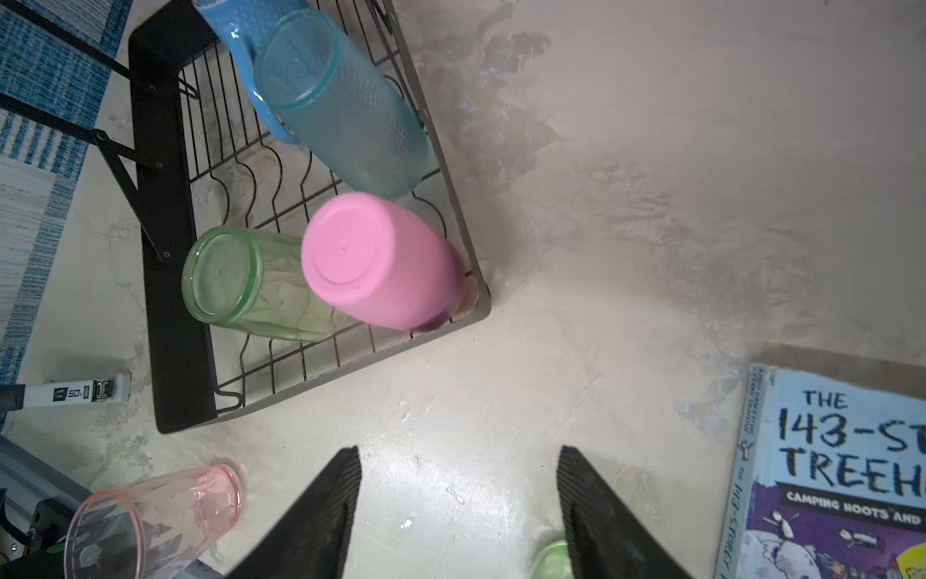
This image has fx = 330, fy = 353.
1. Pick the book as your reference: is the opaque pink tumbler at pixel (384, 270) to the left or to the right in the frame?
left
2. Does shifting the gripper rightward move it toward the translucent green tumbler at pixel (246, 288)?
no
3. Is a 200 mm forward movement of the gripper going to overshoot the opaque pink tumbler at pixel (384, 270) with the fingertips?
yes
